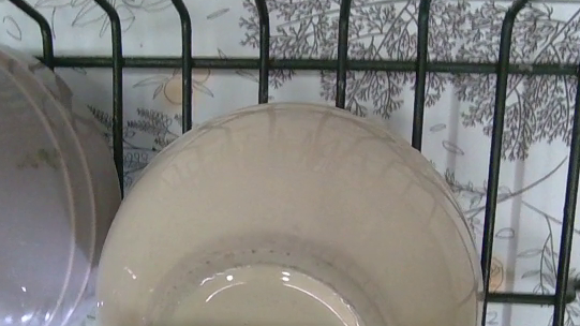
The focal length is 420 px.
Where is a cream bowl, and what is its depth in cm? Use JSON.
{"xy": [288, 285], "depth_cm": 7.8}
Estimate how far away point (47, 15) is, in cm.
16.9
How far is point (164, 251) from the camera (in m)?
0.09
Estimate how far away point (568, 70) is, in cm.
15.2
